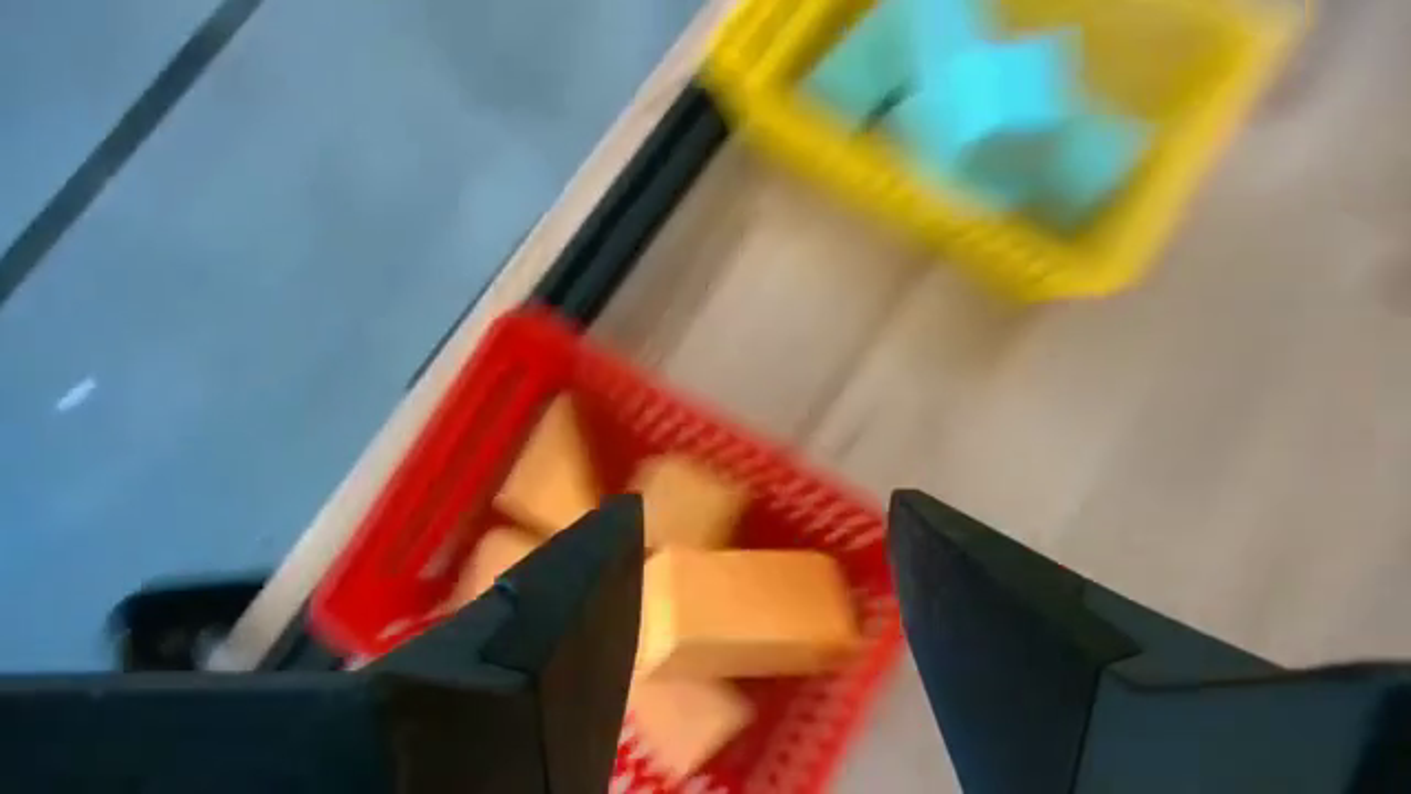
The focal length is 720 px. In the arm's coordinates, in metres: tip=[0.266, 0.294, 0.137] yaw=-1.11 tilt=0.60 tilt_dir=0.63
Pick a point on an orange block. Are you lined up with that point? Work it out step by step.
Orange block: at (746, 609)
Where the gripper would land if it went straight down: (788, 552)
Gap right in the picture ≈ -0.012 m
Gap up in the picture ≈ -0.016 m
Picture right, in the arm's axes = (cos(yaw), sin(yaw)) = (cos(-1.11), sin(-1.11)) = (0.445, -0.896)
Picture up, in the arm's axes = (-sin(yaw), cos(yaw)) = (0.896, 0.445)
Move = gap right × picture right + gap up × picture up = -0.012 × (0.445, -0.896) + (-0.016) × (0.896, 0.445) = (-0.020, 0.004) m
Target = tip + move = (0.266, 0.294) + (-0.020, 0.004) = (0.246, 0.298) m
Length of the move = √((-0.020)² + 0.004²) = 0.02040 m
Lined up (within 0.02 m)? 0.02040 ≥ 0.02, so no
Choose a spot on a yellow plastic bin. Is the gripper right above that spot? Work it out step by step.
Yellow plastic bin: at (1182, 56)
Where the gripper would land if it went straight down: (788, 552)
Gap right in the picture ≈ 0.144 m
Gap up in the picture ≈ 0.168 m
Picture right, in the arm's axes = (cos(yaw), sin(yaw)) = (cos(-1.11), sin(-1.11)) = (0.445, -0.896)
Picture up, in the arm's axes = (-sin(yaw), cos(yaw)) = (0.896, 0.445)
Move = gap right × picture right + gap up × picture up = 0.144 × (0.445, -0.896) + 0.168 × (0.896, 0.445) = (0.215, -0.054) m
Target = tip + move = (0.266, 0.294) + (0.215, -0.054) = (0.481, 0.240) m
Length of the move = √(0.215² + (-0.054)²) = 0.222 m
Lined up (within 0.02 m)? 0.222 ≥ 0.02, so no
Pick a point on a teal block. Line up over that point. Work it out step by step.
Teal block: at (860, 76)
Where the gripper would land if it went straight down: (788, 552)
Gap right in the picture ≈ 0.034 m
Gap up in the picture ≈ 0.179 m
Picture right, in the arm's axes = (cos(yaw), sin(yaw)) = (cos(-1.11), sin(-1.11)) = (0.445, -0.896)
Picture up, in the arm's axes = (-sin(yaw), cos(yaw)) = (0.896, 0.445)
Move = gap right × picture right + gap up × picture up = 0.034 × (0.445, -0.896) + 0.179 × (0.896, 0.445) = (0.176, 0.049) m
Target = tip + move = (0.266, 0.294) + (0.176, 0.049) = (0.442, 0.343) m
Length of the move = √(0.176² + 0.049²) = 0.183 m
Lined up to begin with (within 0.02 m)? 0.183 ≥ 0.02, so no
